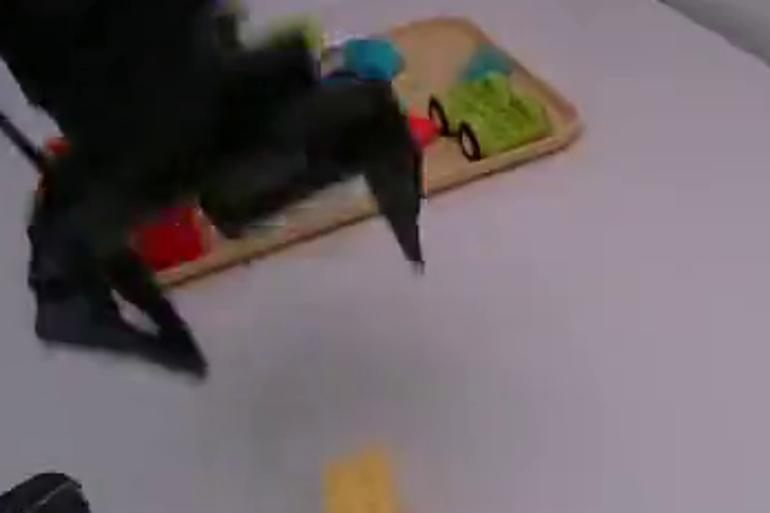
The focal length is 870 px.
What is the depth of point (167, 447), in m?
0.43
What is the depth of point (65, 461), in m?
0.43
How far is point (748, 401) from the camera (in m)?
0.41
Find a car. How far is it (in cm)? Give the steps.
Pixel: (485, 113)
Endpoints: (443, 131), (534, 98)
Apparent size = √((534 − 443)² + (131 − 98)²) = 97 px
Real size ≈ 7.1 cm
Distance = focal length × real size ÷ apparent size = 870 × 7.1 ÷ 97 = 63.7 cm
